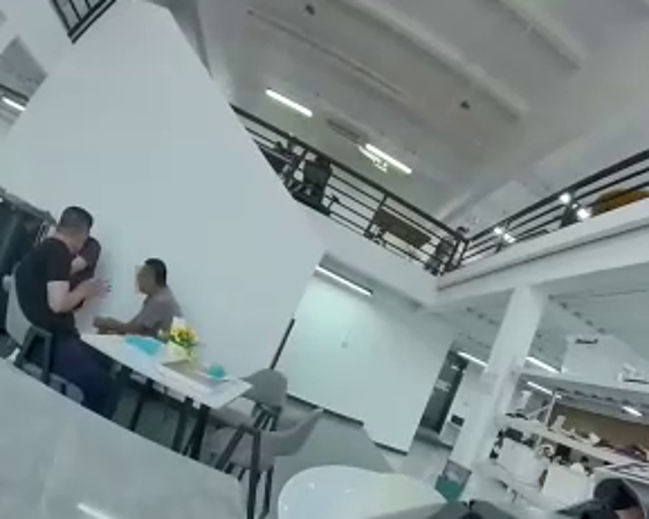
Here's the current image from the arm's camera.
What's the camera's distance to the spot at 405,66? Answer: In this image, the depth of the spot at 405,66 is roughly 571.9 cm.
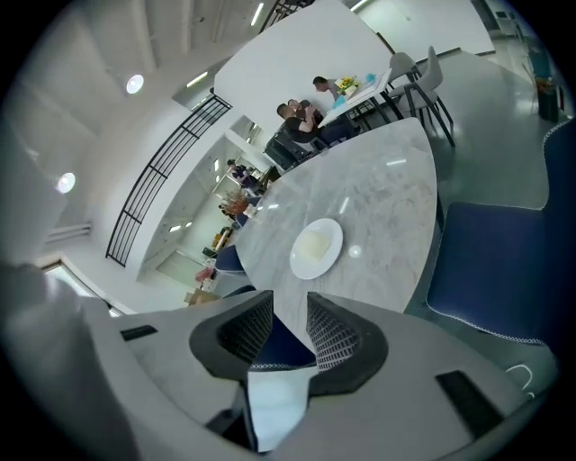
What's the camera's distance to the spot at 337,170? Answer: In this image, the depth of the spot at 337,170 is roughly 42.4 cm.
